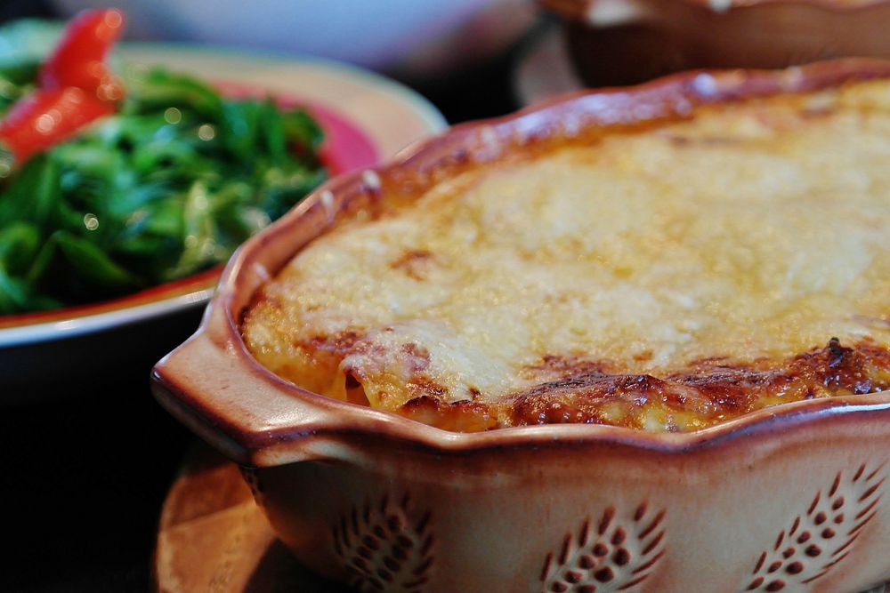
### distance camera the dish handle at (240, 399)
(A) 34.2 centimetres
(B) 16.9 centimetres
A

